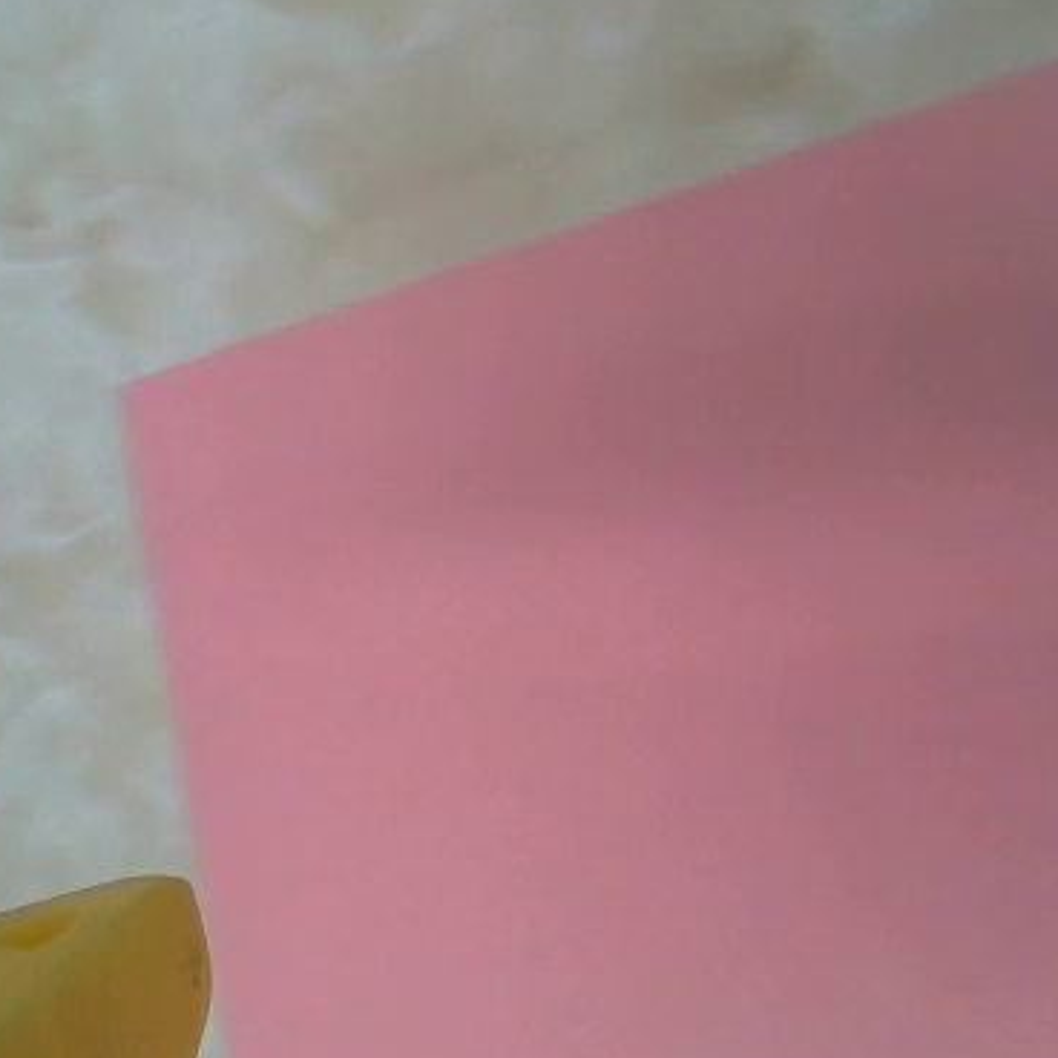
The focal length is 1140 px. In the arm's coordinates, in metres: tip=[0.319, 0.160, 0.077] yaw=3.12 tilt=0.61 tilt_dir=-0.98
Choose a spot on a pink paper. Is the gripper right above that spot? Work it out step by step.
Pink paper: at (717, 608)
Where the gripper would land: (838, 775)
Offset right in the picture ≈ -0.017 m
Offset up in the picture ≈ 0.023 m
Picture right, in the arm's axes = (cos(yaw), sin(yaw)) = (cos(3.12), sin(3.12)) = (-1.000, 0.022)
Picture up, in the arm's axes = (-sin(yaw), cos(yaw)) = (-0.022, -1.000)
Move = offset right × picture right + offset up × picture up = -0.017 × (-1.000, 0.022) + 0.023 × (-0.022, -1.000) = (0.016, -0.023) m
Target = tip + move = (0.319, 0.160) + (0.016, -0.023) = (0.335, 0.137) m
Distance to move = √(0.016² + (-0.023)²) = 0.028 m
Lined up (within 0.02 m)? 0.028 ≥ 0.02, so no
